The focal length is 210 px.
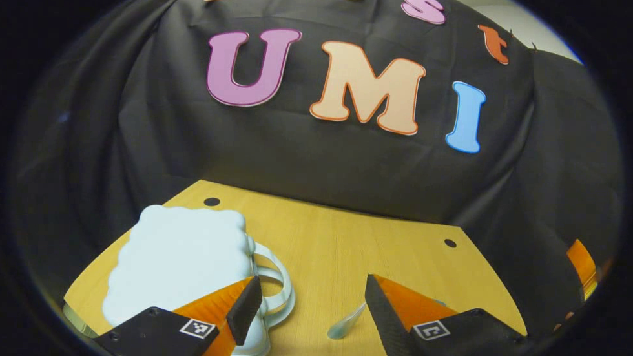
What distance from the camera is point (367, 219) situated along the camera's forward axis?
0.676m

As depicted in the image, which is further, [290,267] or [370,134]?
[370,134]

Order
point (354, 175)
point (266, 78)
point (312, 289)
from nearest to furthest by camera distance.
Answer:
point (312, 289)
point (266, 78)
point (354, 175)

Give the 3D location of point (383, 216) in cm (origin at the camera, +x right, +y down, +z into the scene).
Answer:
(24.5, 15.7, 70.8)

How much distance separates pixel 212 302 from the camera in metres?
0.092

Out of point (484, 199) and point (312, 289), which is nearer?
point (312, 289)

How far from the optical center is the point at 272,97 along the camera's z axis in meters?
0.569

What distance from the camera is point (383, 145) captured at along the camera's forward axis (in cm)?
61.3

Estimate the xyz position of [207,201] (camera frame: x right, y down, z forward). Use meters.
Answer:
(-0.351, 0.080, 0.597)

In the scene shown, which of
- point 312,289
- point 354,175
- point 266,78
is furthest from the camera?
point 354,175

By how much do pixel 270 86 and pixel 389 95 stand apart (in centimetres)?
35.1

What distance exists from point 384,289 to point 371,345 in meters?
0.294

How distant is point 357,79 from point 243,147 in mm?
428

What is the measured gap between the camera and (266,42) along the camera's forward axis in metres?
0.484

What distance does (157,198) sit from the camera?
0.733 meters

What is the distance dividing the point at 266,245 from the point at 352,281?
0.228m

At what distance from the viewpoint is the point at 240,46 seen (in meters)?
0.494

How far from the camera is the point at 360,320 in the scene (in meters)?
0.301

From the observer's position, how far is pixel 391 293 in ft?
0.347

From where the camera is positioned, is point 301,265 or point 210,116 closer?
point 301,265

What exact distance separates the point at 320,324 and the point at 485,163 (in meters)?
0.813

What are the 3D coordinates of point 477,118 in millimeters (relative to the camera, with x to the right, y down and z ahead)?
(577, -259, 554)

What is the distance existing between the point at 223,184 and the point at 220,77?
17.11 inches
